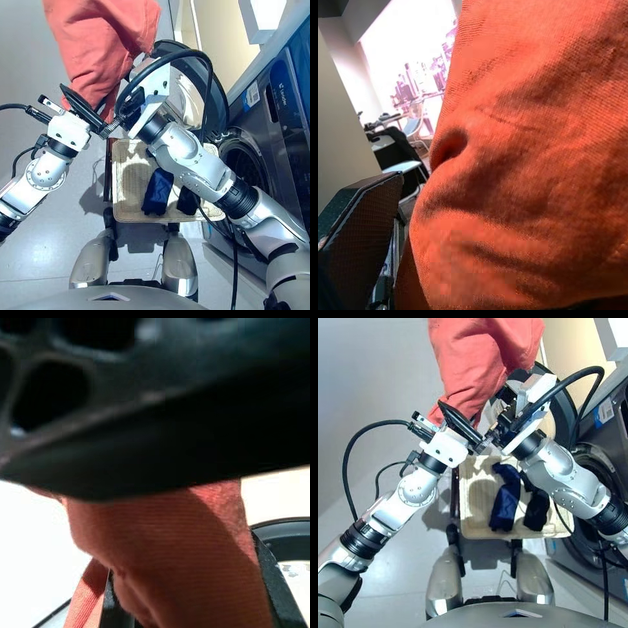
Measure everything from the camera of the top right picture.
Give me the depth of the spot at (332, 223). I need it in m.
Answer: 0.068 m
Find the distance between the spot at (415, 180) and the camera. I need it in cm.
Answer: 218.0 cm
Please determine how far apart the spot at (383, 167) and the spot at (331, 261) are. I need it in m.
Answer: 2.062 m
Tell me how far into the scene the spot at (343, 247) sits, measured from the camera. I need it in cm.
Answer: 6.6 cm
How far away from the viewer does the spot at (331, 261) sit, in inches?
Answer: 2.4 in
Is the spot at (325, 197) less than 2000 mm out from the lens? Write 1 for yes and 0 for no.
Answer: 1
